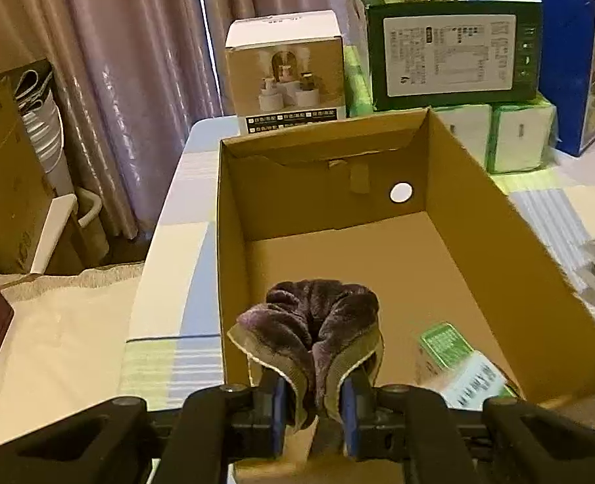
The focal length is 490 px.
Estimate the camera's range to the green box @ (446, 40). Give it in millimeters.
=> 479 mm.
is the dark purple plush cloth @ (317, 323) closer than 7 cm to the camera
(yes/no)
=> No.
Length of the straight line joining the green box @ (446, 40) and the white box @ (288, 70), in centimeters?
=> 18.0 cm.
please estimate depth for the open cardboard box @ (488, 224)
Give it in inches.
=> 14.9 in.
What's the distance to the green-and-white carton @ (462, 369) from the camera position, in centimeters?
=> 23.9 cm.
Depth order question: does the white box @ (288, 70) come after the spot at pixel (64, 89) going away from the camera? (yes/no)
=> No.
